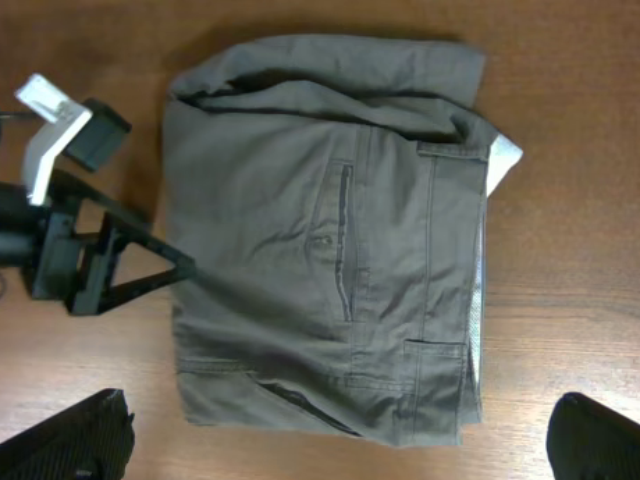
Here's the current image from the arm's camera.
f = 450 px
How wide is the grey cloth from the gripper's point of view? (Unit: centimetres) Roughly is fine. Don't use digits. Twenty-seven centimetres.
